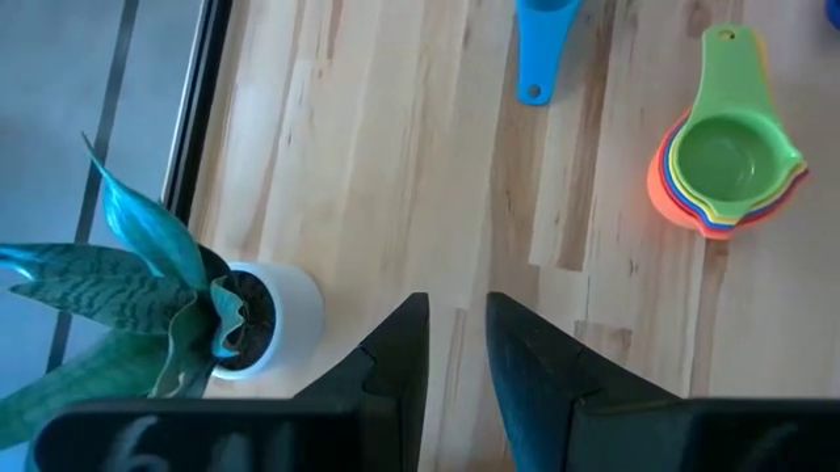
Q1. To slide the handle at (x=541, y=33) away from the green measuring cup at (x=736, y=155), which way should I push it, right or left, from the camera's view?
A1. left

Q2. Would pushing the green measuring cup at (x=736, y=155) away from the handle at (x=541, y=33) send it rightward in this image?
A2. yes

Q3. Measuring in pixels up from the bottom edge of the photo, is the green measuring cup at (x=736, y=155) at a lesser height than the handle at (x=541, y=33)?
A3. yes

